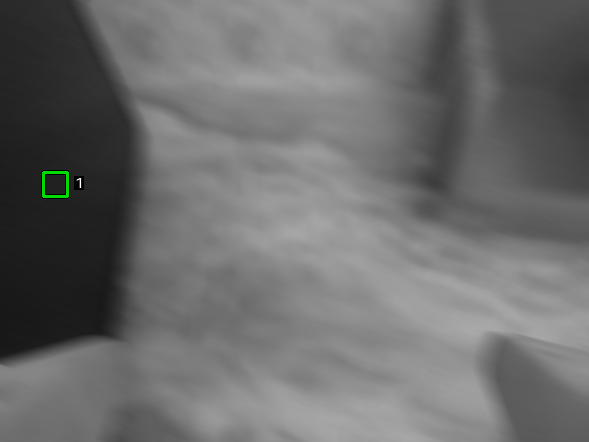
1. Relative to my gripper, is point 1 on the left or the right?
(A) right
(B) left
B
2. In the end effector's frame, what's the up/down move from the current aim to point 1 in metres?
Up: 0.009m.
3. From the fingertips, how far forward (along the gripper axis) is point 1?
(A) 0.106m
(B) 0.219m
A
